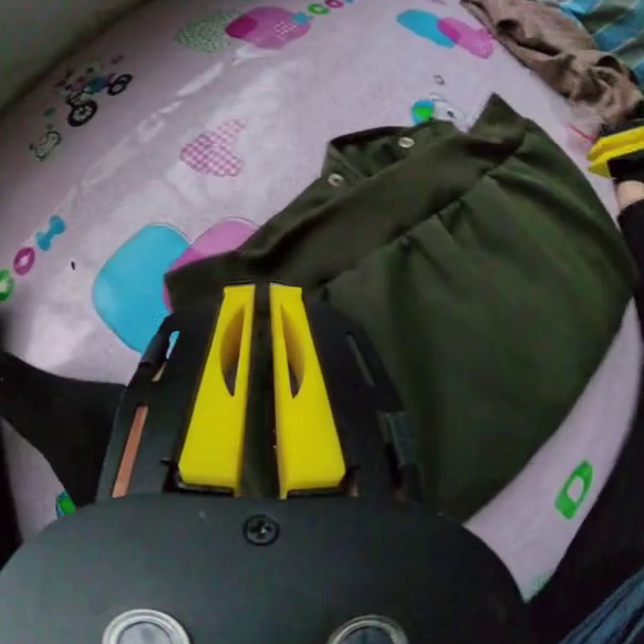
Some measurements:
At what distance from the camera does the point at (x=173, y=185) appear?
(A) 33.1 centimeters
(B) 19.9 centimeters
A
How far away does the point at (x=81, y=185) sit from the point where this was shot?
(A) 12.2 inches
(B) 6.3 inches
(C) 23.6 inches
A
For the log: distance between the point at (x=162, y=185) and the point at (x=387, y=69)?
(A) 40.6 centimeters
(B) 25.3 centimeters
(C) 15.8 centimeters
A
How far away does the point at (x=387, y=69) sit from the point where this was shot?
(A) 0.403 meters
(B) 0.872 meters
A
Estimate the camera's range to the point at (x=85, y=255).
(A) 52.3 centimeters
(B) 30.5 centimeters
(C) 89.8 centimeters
B
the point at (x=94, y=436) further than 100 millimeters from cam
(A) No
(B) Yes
B
